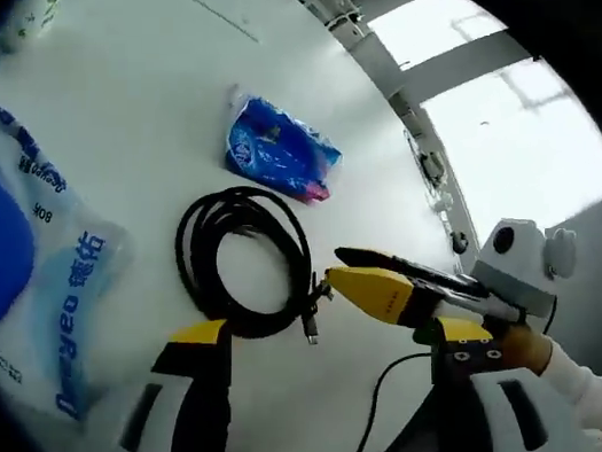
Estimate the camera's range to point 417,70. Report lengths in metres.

about 2.275 m

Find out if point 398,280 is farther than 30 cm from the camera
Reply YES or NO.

NO

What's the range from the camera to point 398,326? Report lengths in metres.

about 0.321 m

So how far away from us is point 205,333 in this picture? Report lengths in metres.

about 0.094 m

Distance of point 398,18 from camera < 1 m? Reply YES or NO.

NO

